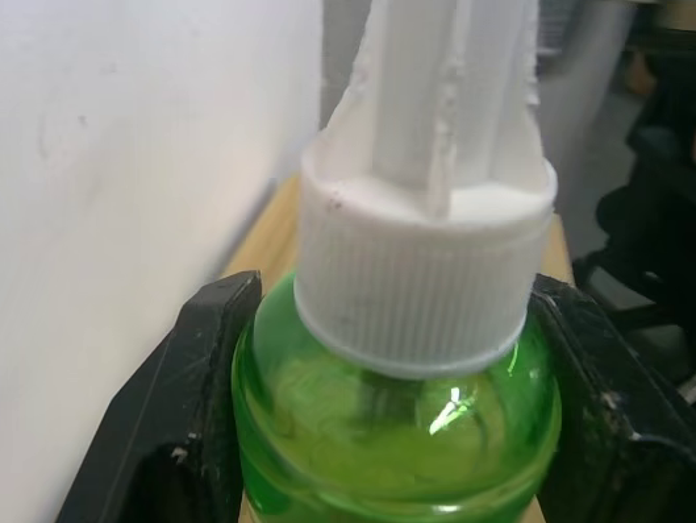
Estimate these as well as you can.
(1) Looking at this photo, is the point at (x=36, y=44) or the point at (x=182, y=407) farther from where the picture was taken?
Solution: the point at (x=36, y=44)
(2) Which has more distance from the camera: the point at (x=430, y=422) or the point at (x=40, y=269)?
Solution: the point at (x=40, y=269)
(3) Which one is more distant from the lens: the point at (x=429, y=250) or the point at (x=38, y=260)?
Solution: the point at (x=38, y=260)
